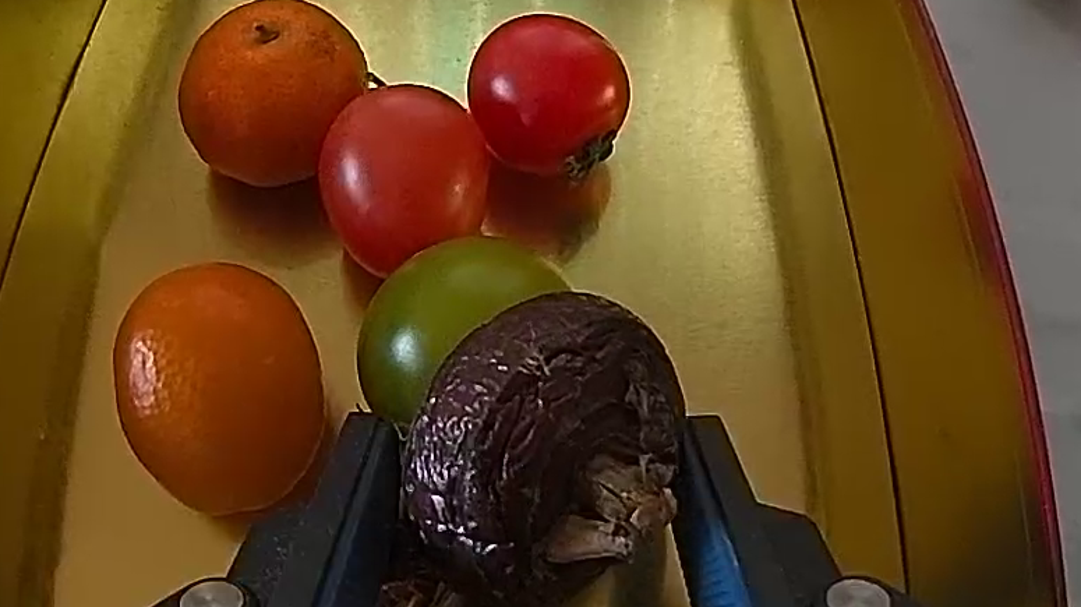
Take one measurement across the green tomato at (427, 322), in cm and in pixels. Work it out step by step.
True span ≈ 3.1 cm
Edge pixels: (360, 380), (519, 246)
Span in pixels = √((519 - 360)² + (380 - 246)²) = 208 px
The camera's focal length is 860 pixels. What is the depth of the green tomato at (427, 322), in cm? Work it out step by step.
Distance = focal length × true span / span in pixels = 860 × 3.1 / 208 = 12.8 cm
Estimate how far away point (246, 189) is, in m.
0.169
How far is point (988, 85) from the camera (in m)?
0.200
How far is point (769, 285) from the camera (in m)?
0.165
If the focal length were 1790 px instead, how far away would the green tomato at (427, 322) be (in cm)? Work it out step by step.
Distance = focal length × true span / span in pixels = 1790 × 3.1 / 208 = 26.7 cm
